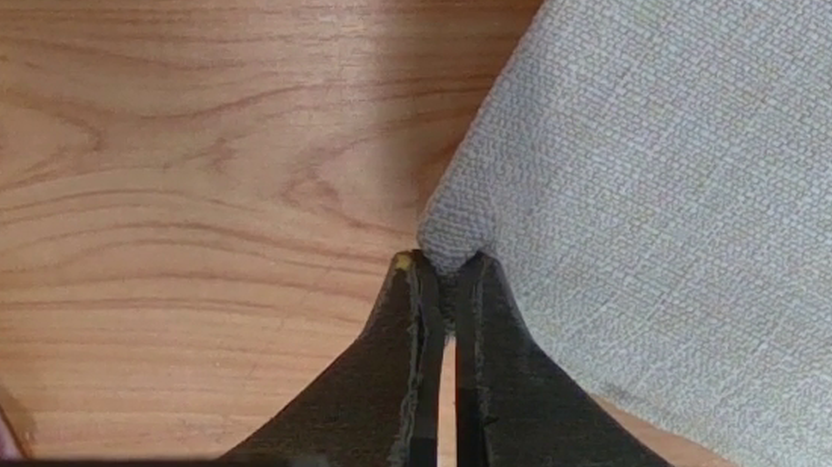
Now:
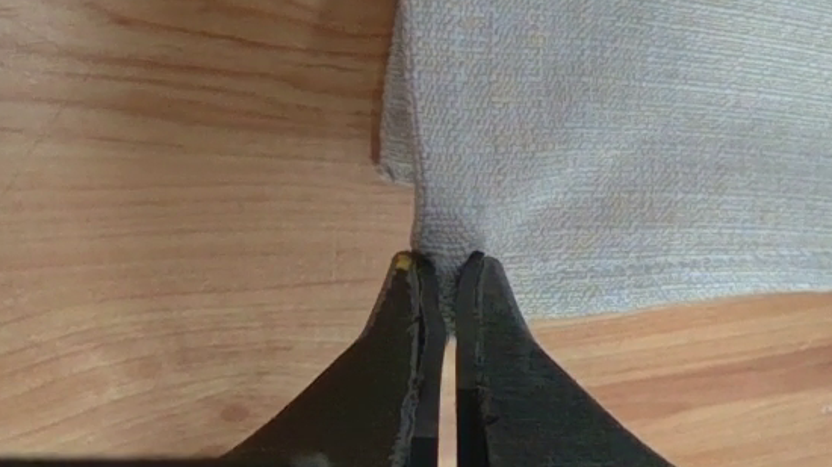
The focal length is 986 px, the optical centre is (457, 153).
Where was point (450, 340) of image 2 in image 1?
on the gripper
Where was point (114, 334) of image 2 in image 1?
out of view
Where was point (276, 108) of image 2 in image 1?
hidden
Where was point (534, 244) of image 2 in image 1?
[769, 454]
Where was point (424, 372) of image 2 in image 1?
on the gripper
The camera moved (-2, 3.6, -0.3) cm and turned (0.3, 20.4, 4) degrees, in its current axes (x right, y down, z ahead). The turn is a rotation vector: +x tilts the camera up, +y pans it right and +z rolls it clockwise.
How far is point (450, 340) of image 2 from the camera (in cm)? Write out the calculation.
Same point in image 1: it moves with the camera, so can't triangulate
Estimated depth ≈ 11.1 cm
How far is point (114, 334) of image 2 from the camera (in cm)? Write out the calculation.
Same point in image 1: out of view, so can't triangulate
Estimated depth ≈ 17.9 cm
